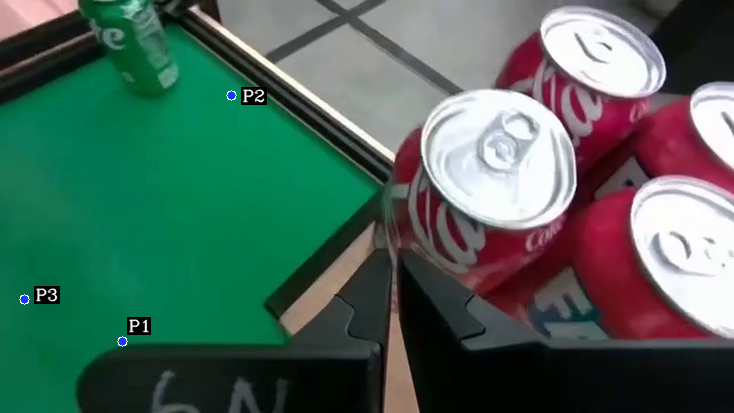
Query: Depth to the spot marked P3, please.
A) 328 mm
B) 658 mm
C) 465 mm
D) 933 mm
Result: A) 328 mm
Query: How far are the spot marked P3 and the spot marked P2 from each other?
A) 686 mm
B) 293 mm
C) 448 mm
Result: B) 293 mm
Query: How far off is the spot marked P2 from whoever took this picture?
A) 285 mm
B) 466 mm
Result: B) 466 mm
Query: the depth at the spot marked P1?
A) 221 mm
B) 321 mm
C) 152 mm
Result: B) 321 mm
